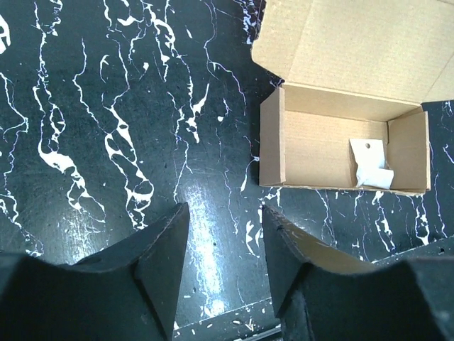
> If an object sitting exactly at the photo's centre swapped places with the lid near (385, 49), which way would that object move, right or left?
Right.
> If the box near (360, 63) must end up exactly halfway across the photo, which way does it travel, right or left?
Left.
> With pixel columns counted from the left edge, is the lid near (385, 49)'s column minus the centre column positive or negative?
Positive.
